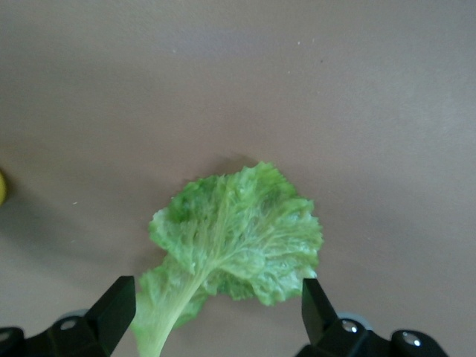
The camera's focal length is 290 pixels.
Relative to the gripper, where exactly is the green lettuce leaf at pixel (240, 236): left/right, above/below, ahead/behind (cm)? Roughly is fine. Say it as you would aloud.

Right: one centimetre, up: two centimetres, forward: four centimetres

